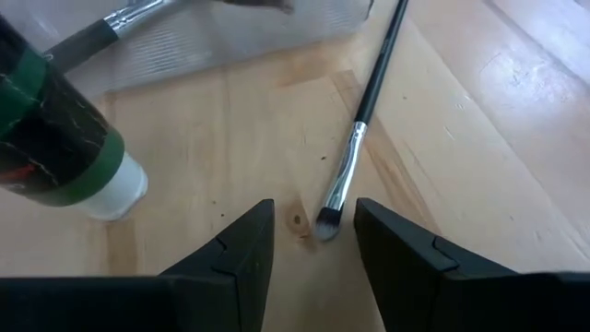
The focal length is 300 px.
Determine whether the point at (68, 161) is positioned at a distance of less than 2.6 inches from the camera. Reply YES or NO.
NO
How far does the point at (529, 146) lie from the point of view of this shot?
about 4.5 inches
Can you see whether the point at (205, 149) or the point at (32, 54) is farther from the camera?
the point at (205, 149)
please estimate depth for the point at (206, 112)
about 5.1 inches
